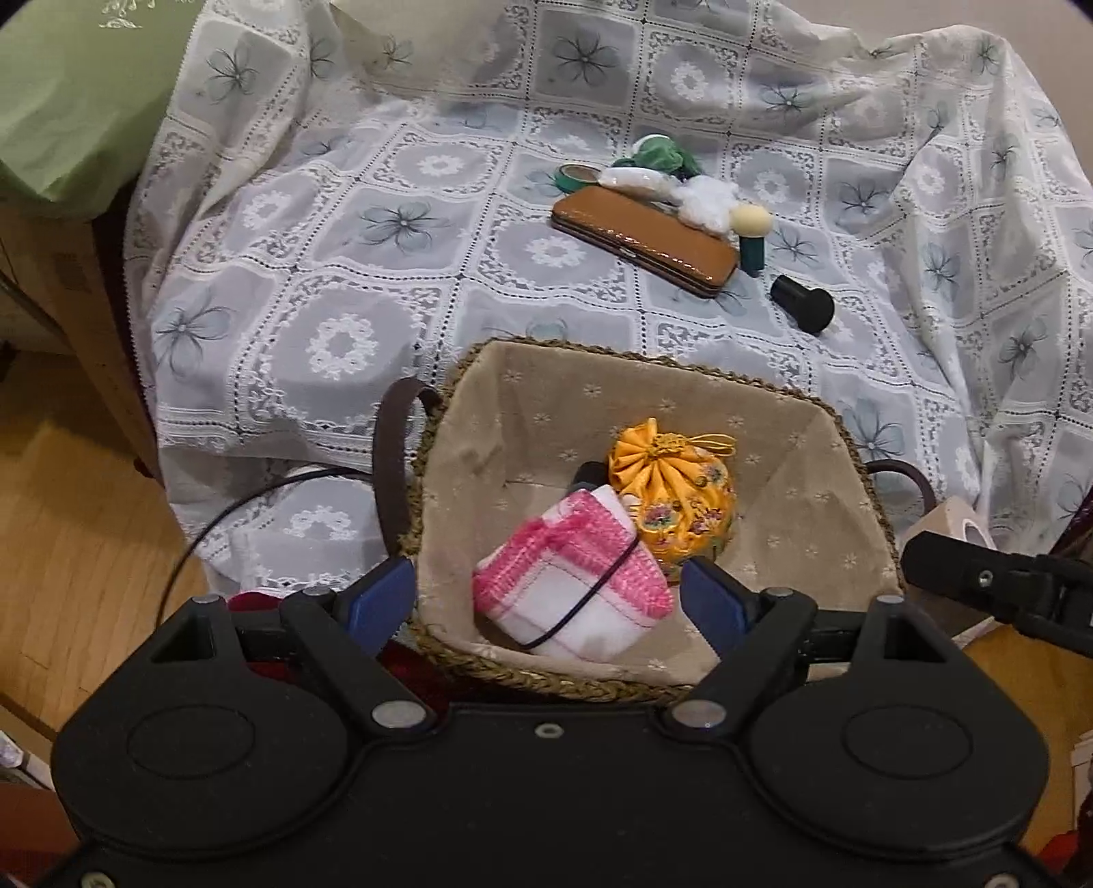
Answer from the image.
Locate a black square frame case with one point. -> Can't see any black square frame case.
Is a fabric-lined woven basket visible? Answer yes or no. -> Yes.
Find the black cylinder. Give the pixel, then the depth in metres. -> <803, 301>, 0.360 m
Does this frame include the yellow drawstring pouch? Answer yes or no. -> Yes.
